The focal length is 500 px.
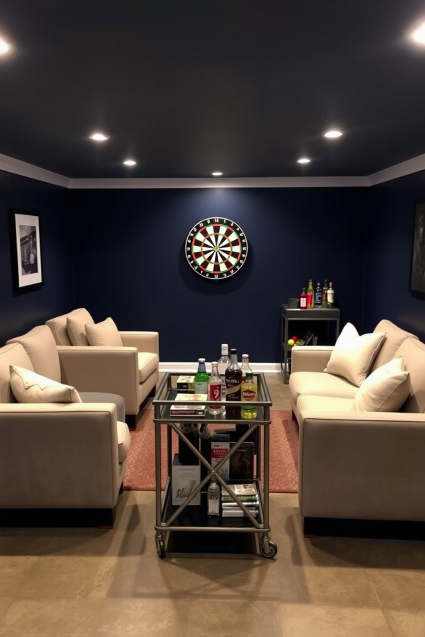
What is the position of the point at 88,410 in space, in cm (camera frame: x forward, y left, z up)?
(262, 65, -48)

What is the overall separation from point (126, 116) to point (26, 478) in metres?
2.01

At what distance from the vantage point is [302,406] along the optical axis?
3.36 m

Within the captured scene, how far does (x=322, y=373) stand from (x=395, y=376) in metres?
1.33

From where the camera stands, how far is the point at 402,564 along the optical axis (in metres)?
2.45

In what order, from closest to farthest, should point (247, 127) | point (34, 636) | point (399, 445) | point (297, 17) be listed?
point (297, 17) < point (34, 636) < point (399, 445) < point (247, 127)

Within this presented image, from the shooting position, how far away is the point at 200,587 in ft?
7.47

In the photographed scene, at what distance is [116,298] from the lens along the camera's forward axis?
19.6 feet

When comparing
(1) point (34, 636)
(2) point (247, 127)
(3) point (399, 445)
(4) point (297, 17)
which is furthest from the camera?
(2) point (247, 127)

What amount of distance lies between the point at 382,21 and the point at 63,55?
110cm

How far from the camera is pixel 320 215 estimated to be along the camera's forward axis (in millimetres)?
5730

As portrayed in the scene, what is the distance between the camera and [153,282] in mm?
5930

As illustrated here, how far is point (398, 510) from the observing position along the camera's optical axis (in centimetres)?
256

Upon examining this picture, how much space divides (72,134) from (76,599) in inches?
103

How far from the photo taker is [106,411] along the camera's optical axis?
103 inches

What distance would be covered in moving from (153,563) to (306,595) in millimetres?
738

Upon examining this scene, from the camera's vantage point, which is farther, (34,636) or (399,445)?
(399,445)

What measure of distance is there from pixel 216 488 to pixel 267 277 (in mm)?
3588

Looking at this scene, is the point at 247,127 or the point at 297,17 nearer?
the point at 297,17

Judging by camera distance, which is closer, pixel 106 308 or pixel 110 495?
pixel 110 495

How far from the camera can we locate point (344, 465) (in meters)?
2.54

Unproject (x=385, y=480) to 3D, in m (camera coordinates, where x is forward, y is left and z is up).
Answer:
(2.54, -0.87, -0.82)

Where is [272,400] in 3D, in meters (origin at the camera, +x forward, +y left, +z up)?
(5.01, -0.60, -0.81)
